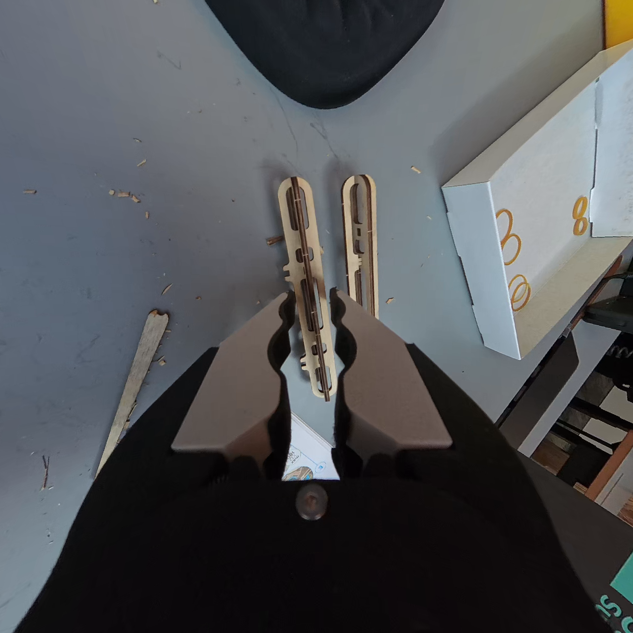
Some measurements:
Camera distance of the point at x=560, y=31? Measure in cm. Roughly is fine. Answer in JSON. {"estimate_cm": 18}
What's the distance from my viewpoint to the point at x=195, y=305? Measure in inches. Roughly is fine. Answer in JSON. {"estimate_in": 5}
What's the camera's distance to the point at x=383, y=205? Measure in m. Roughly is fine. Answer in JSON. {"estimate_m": 0.16}
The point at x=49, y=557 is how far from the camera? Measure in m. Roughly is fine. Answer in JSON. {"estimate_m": 0.14}
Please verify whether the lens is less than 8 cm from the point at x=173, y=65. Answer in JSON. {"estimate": false}
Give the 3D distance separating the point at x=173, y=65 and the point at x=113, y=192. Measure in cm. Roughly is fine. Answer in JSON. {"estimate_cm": 5}
